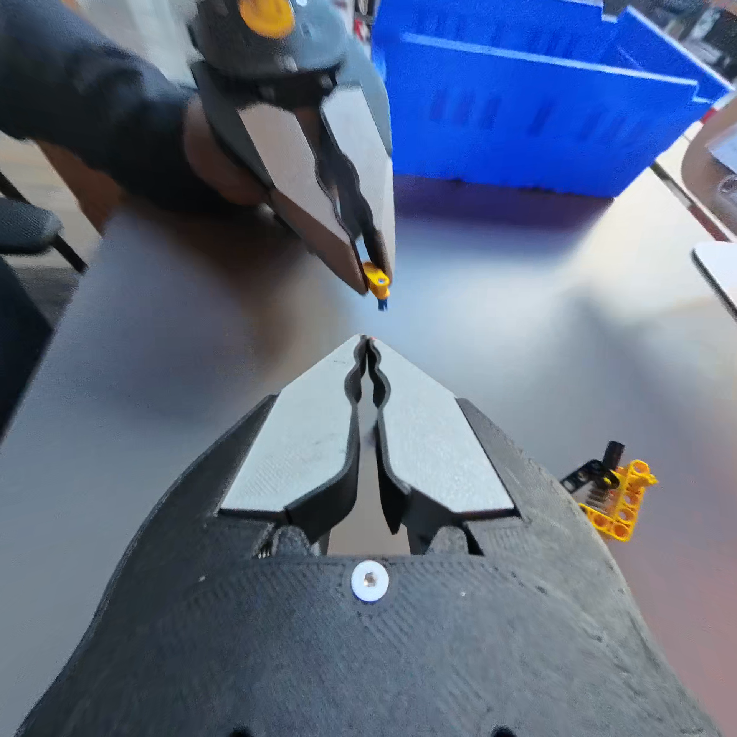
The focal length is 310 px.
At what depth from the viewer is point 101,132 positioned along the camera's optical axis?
22.5cm

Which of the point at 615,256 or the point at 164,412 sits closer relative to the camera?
the point at 164,412

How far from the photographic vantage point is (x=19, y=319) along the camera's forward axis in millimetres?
242

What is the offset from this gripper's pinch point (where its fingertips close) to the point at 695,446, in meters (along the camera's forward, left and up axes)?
(0.051, -0.216, -0.065)

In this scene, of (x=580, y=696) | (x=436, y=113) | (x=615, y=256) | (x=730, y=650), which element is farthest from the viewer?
(x=615, y=256)

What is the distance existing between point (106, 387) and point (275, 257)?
0.144m

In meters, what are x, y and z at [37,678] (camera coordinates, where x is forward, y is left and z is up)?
(0.122, 0.130, -0.122)

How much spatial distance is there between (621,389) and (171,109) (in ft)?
1.211

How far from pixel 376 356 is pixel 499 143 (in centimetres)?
29.7

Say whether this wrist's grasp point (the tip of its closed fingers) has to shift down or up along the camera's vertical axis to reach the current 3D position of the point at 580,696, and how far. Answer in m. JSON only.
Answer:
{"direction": "down", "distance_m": 0.055}

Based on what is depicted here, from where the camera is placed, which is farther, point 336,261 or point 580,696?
point 336,261

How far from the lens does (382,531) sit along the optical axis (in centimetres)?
16.0

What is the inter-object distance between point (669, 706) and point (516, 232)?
0.329 m

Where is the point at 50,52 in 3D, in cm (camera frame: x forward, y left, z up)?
(20.6, 21.3, 21.1)

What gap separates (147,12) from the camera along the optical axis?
246.5cm

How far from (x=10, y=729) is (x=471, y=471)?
19.6 cm

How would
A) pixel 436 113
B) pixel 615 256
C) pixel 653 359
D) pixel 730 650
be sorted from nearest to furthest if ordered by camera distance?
1. pixel 730 650
2. pixel 653 359
3. pixel 436 113
4. pixel 615 256

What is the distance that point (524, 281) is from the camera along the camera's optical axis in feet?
0.873

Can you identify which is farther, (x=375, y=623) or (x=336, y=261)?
(x=336, y=261)

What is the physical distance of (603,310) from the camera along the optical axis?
0.259 meters

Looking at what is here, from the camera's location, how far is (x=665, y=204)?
35.4 centimetres

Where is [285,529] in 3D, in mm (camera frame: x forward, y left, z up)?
(60, 16, -31)

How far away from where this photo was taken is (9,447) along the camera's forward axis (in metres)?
0.161

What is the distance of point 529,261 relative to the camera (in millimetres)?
280

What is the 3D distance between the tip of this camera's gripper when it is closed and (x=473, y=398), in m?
0.093

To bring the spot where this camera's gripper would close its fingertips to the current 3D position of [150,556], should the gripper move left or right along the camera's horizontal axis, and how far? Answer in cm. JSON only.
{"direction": "left", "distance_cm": 3.9}

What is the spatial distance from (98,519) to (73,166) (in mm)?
1081
